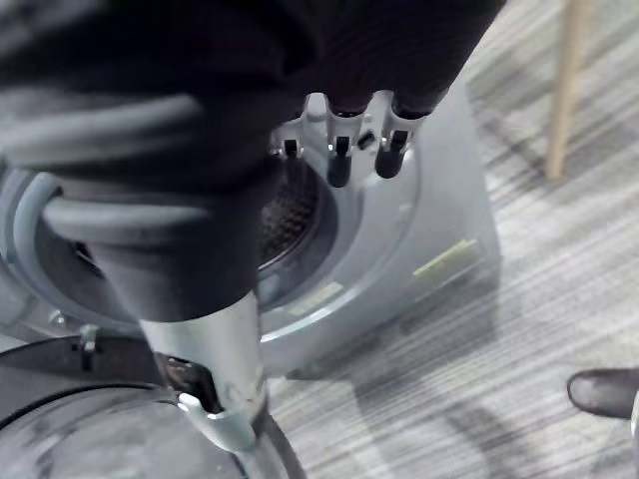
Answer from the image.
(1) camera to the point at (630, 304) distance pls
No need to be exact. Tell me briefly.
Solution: Maybe 44 centimeters.
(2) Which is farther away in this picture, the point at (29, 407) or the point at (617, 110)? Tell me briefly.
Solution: The farther one is the point at (617, 110).
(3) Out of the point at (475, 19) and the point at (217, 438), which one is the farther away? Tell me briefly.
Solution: The more distant is the point at (217, 438).
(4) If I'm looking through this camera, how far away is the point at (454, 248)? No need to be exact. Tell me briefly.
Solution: I'd estimate 49 centimeters.
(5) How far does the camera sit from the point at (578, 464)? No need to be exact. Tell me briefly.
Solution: Somewhere near 42 centimeters.
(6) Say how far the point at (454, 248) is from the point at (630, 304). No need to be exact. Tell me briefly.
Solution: Best guess: 26 centimeters.
